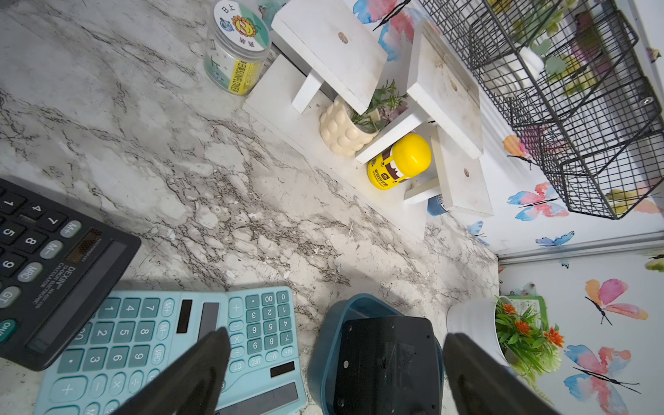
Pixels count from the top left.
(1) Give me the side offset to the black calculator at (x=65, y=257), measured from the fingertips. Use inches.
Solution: Left: 10.2 in.
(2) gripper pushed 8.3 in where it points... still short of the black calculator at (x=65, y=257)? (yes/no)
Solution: No.
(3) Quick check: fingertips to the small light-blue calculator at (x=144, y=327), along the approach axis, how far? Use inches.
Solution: About 4.1 in.
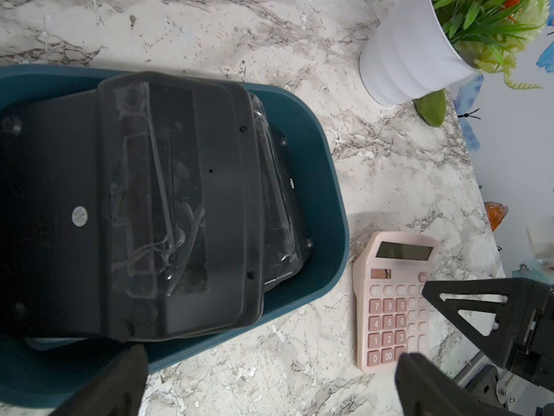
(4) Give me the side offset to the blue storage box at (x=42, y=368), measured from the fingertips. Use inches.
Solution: Left: 4.9 in.
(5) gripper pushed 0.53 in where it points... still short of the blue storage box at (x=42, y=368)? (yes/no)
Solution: Yes.
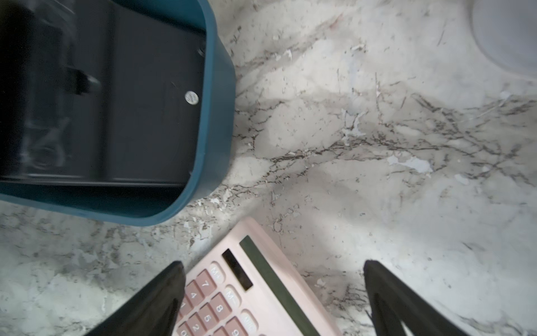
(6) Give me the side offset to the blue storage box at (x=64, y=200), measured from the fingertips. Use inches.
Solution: Left: 6.4 in.
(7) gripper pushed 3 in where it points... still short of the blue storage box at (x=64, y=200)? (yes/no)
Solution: No.
